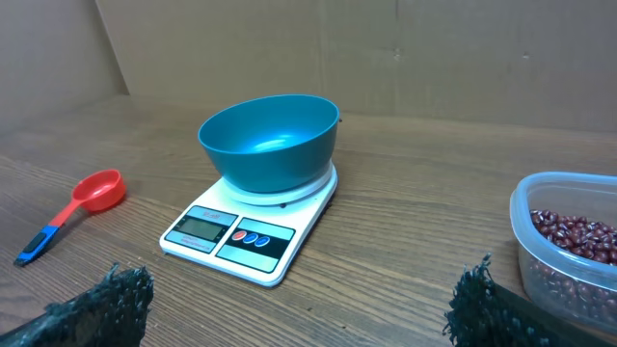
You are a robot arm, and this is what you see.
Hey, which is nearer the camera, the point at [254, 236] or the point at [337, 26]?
The point at [254, 236].
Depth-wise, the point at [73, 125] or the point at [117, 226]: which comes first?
The point at [117, 226].
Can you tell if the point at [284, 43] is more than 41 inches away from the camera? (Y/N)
N.
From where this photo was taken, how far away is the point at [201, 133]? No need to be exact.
~14 inches.
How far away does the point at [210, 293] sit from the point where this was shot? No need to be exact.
~12 inches.
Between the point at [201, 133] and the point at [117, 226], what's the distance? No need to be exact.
~7 inches.
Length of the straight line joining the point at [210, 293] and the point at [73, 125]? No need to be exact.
~29 inches.
